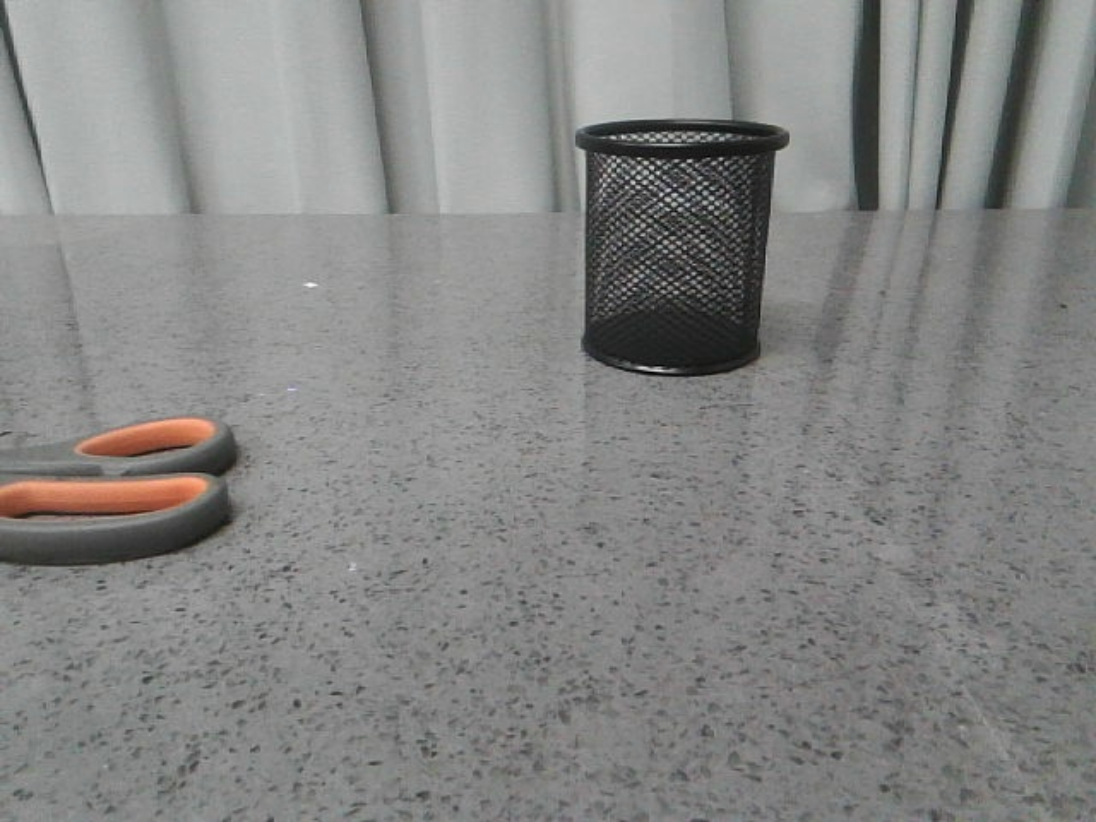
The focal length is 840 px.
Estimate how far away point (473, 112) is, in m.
0.644
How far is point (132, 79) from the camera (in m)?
0.635
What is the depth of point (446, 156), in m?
0.660
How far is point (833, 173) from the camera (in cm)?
70.4
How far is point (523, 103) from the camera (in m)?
0.649
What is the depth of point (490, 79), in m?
0.637
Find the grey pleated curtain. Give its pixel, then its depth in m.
(110, 108), 0.641 m
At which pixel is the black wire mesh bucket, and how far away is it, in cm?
(673, 230), 33.4 cm
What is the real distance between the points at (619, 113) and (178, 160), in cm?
35.1
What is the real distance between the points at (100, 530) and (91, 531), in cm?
0.2
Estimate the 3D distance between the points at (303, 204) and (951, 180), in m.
0.531
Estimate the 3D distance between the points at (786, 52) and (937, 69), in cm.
11.4
